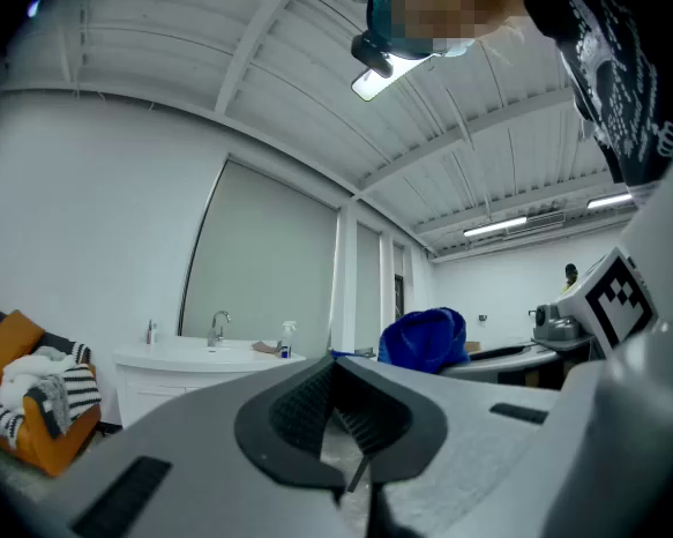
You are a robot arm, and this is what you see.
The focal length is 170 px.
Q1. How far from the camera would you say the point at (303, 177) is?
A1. Maybe 188.0 cm.

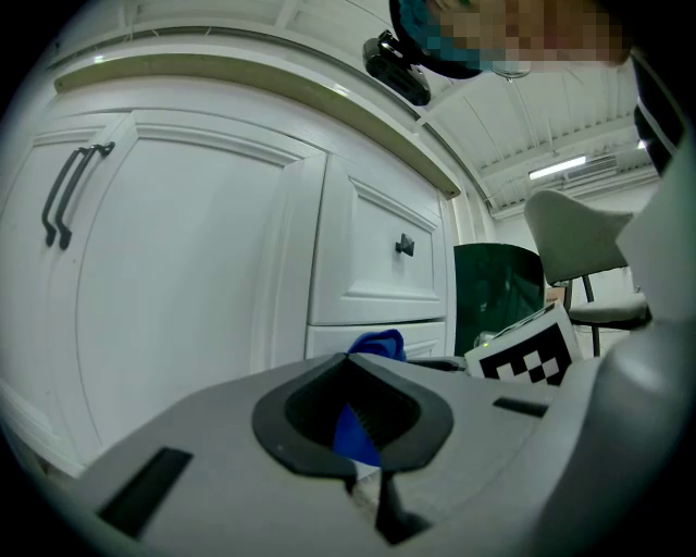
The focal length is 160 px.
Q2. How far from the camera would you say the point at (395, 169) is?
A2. Maybe 27.0 cm.

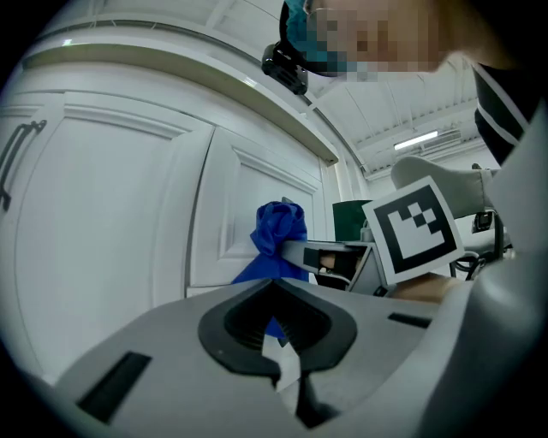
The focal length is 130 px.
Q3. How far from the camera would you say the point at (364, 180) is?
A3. Maybe 346.3 cm.

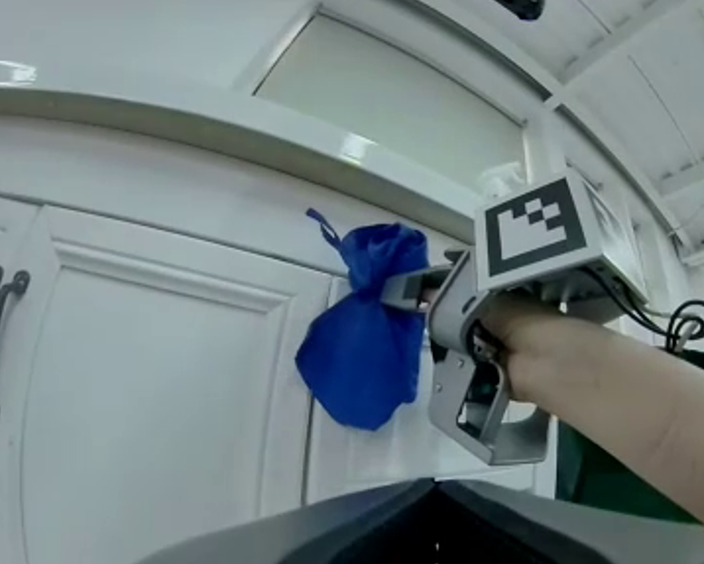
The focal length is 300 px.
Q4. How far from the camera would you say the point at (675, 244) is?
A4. Maybe 247.8 cm.

